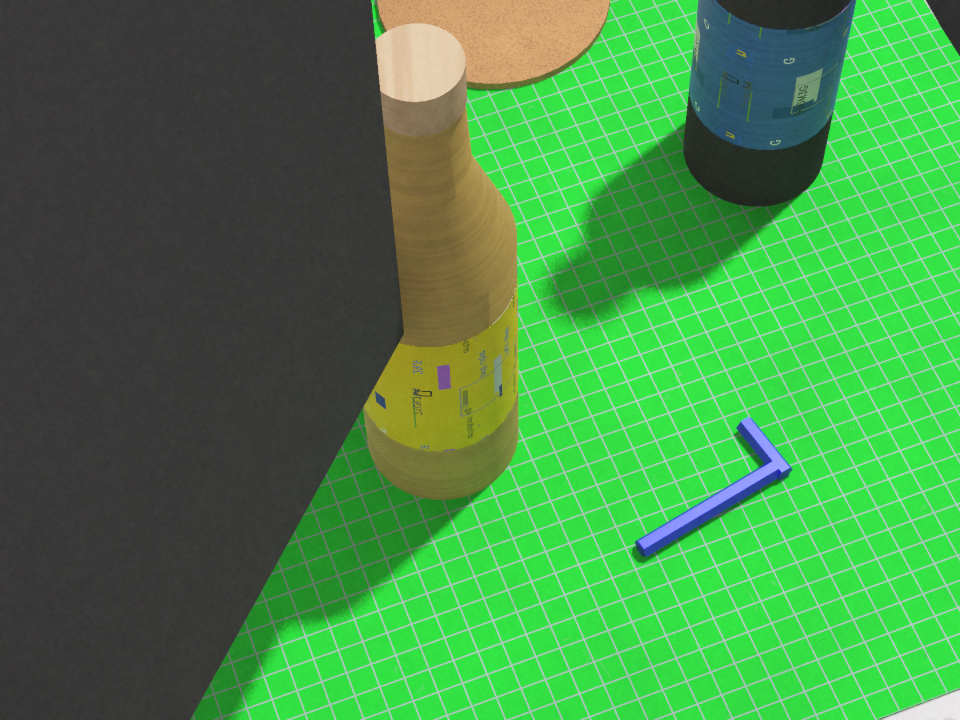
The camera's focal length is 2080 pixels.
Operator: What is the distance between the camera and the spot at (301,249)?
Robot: 57.5 centimetres
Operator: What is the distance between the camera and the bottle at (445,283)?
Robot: 68.3 centimetres
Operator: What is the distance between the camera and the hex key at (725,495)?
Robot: 79.9 centimetres
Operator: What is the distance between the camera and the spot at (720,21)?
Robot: 79.0 centimetres
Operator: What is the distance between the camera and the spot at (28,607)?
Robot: 48.6 centimetres
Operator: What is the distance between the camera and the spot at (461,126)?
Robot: 64.2 centimetres
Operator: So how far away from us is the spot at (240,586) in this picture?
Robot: 63.3 centimetres
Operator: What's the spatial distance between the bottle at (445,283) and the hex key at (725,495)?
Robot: 17.5 centimetres
